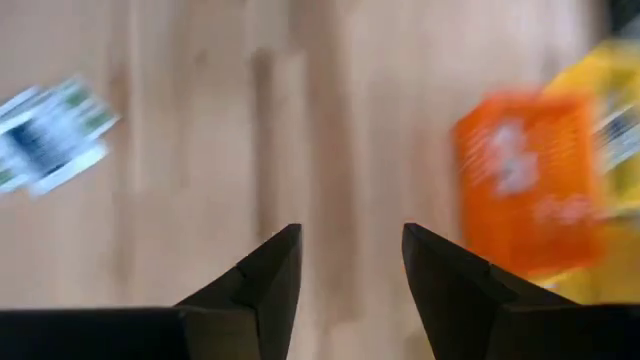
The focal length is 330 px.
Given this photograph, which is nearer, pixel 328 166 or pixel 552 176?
pixel 328 166

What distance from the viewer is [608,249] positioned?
11.20 inches

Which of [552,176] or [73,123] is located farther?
[552,176]

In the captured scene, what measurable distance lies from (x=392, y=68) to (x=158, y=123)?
20.6 cm

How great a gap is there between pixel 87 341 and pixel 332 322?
26.3cm

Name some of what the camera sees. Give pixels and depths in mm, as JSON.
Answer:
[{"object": "packets", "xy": [50, 145], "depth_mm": 218}]

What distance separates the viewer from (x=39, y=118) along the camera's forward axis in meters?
0.216

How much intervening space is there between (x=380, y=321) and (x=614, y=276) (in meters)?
0.206

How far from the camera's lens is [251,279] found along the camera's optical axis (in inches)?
2.63

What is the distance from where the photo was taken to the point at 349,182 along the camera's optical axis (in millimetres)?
284

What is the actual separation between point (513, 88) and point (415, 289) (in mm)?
326

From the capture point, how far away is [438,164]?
310 millimetres

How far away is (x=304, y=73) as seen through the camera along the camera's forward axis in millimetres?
276

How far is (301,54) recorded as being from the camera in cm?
27.6

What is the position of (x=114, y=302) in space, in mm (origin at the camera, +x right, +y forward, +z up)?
(-151, 229, -89)

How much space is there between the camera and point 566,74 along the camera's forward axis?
319mm

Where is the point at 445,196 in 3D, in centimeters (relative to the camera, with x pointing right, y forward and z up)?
(11.6, 31.1, -1.7)
